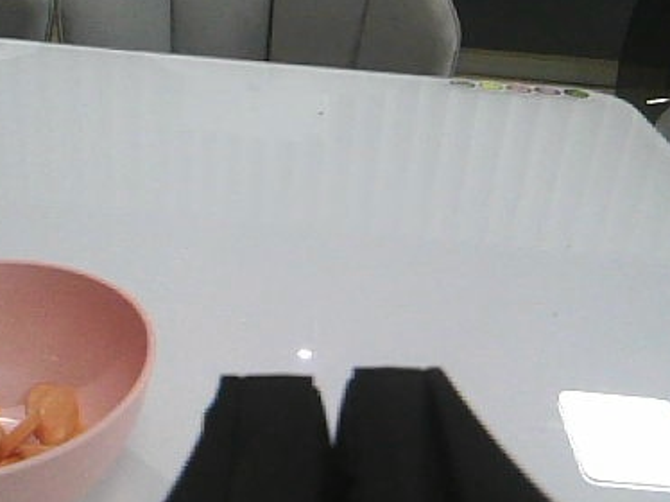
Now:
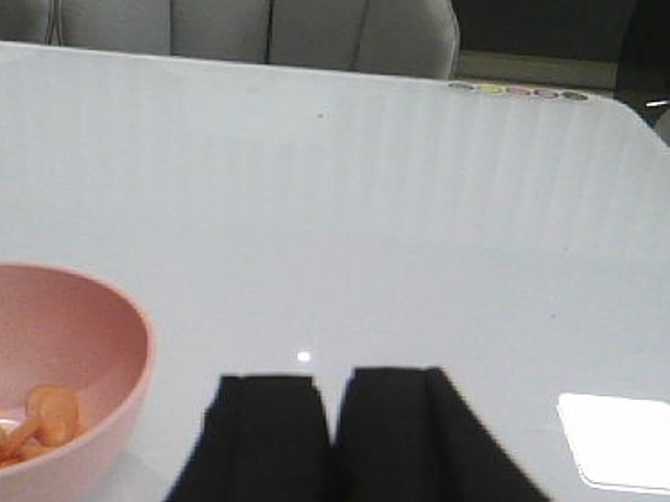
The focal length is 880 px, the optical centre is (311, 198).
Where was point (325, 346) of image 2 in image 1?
[325, 345]
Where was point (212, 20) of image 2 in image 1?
[212, 18]
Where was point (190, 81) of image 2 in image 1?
[190, 79]
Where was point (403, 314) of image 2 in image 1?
[404, 312]
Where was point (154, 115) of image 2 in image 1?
[154, 113]
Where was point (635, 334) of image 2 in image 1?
[636, 332]
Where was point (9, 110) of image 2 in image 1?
[9, 107]
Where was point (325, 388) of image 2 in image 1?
[325, 388]
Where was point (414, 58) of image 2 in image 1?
[415, 55]
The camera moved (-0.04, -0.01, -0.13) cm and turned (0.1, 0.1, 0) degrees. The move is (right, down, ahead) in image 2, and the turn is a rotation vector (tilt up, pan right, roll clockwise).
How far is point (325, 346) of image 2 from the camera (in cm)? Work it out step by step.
Same point in image 1: (325, 345)
Lens distortion: small
Without the rotation = (325, 345) rotated by (-0.1, -0.1, 0) degrees = (323, 347)
Disparity in x = 323 − 325 = -2 px, too small to triangulate
Depth by eye ≈ 44.8 cm
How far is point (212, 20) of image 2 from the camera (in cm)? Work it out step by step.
Same point in image 1: (212, 18)
Lens distortion: small
Without the rotation = (212, 18) rotated by (-0.1, -0.1, 0) degrees = (210, 20)
Disparity in x = 210 − 212 = -2 px, too small to triangulate
Depth by eye ≈ 112.8 cm
